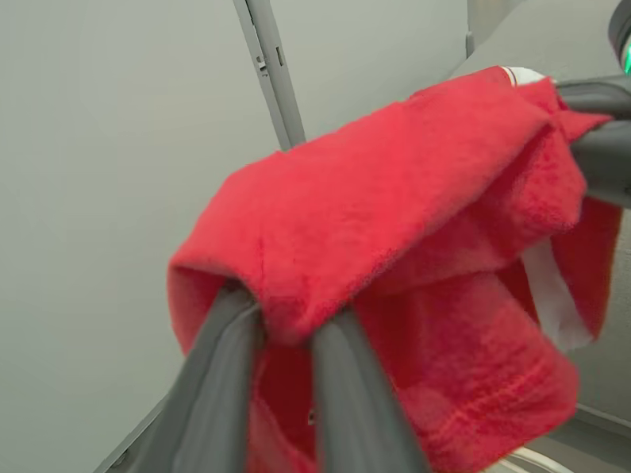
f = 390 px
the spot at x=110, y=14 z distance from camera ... 44.4 cm
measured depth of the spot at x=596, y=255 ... 13.4 cm
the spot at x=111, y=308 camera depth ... 53.5 cm
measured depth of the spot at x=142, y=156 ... 52.4 cm
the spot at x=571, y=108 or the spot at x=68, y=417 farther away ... the spot at x=68, y=417
